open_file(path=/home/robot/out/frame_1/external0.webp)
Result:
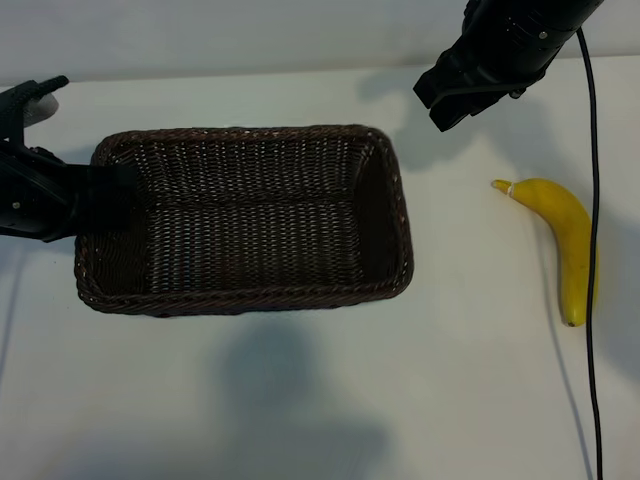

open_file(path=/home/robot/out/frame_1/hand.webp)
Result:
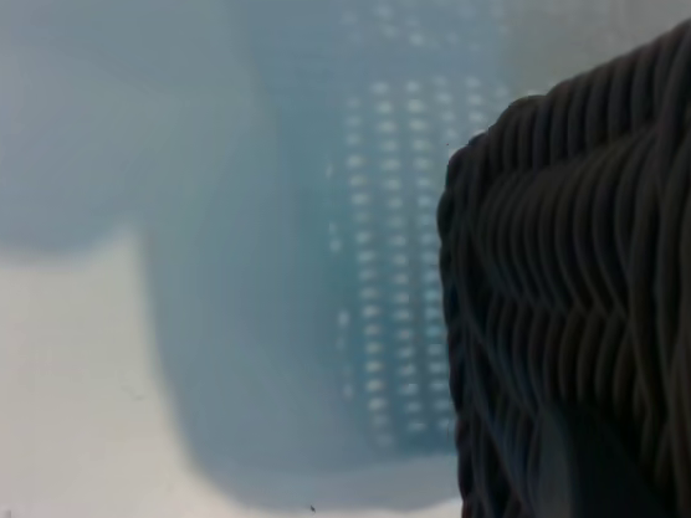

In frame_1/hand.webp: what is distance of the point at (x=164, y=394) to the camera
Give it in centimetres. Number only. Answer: 20.7
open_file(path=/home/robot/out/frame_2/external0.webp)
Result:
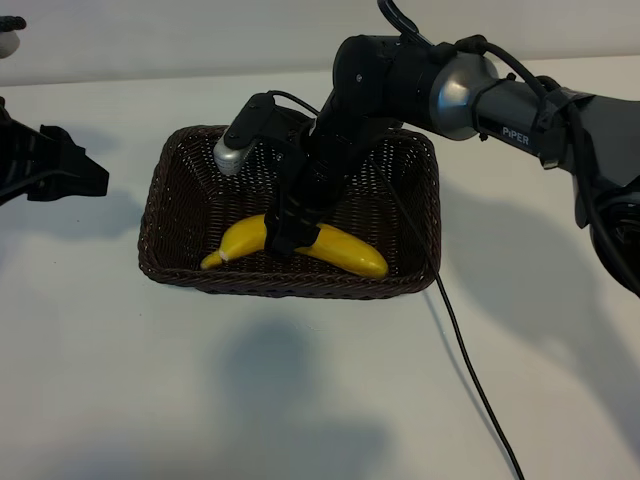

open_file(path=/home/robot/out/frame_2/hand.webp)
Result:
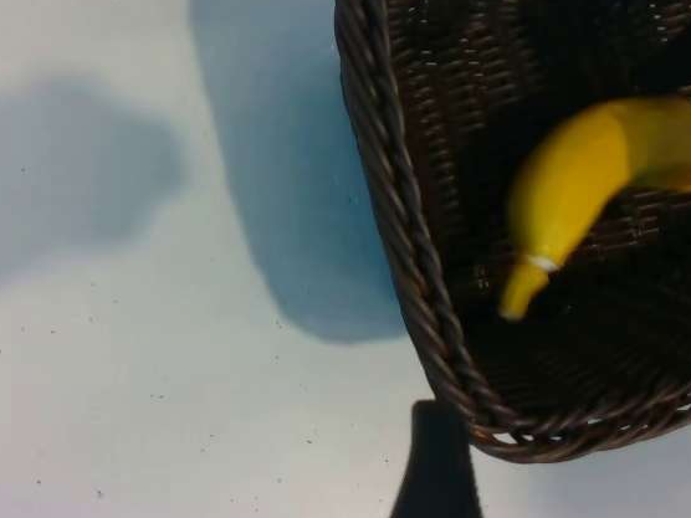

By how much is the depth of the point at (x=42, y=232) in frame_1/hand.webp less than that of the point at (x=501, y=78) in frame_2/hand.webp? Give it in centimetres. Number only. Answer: 14.1
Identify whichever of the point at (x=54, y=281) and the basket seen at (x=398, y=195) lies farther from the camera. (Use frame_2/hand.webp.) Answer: point at (x=54, y=281)
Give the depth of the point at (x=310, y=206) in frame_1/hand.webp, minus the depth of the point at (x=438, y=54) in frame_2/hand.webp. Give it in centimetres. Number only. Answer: -10.5
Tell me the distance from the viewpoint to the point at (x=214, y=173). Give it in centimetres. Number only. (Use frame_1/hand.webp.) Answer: 21.0
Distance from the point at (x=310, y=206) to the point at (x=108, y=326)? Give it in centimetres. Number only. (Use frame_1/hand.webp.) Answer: 7.6
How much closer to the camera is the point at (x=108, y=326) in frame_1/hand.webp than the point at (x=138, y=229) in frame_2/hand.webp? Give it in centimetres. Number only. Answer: 9.6
